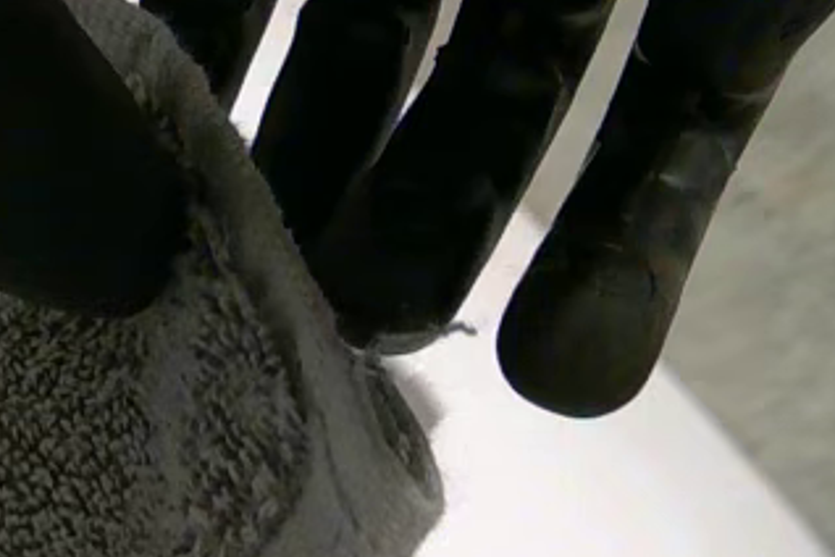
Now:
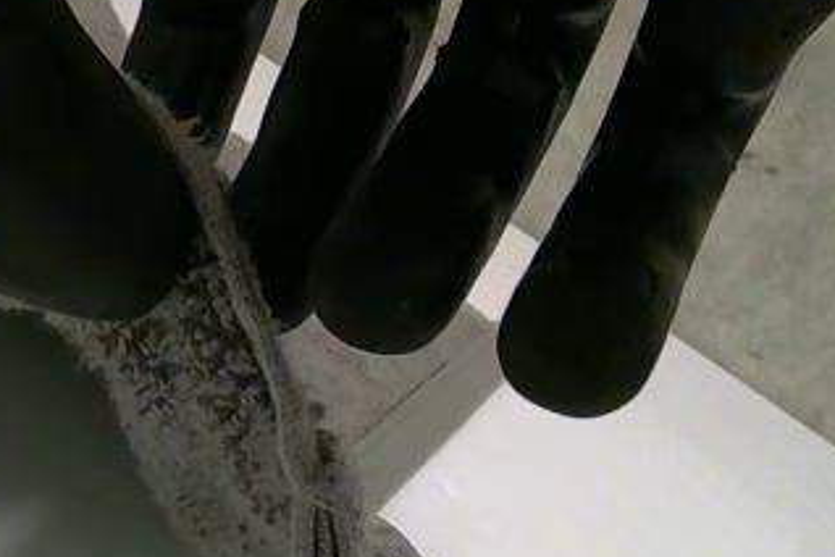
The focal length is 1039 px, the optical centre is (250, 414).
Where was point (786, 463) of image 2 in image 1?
[713, 481]
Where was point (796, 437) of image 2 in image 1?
[729, 461]
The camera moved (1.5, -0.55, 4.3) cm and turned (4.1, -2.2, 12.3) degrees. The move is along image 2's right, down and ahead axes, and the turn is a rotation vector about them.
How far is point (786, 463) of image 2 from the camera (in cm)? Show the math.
Same point in image 1: (713, 481)
Lens distortion: small
Corrected for the turn = (713, 481) rotated by (-4.1, 2.2, -12.3) degrees = (775, 450)
Parallax in y = 450 - 463 = -13 px
Pixels from centre = 450 - 414 = 36 px
Depth = (focal length * move down - pixels from centre * move ahead) / parallax = (1039 * (-0.55) - 36 * 4.3) / (-13) = (-571.45 - 154.8) / (-13) = -726.25 / (-13) = 55.9 cm
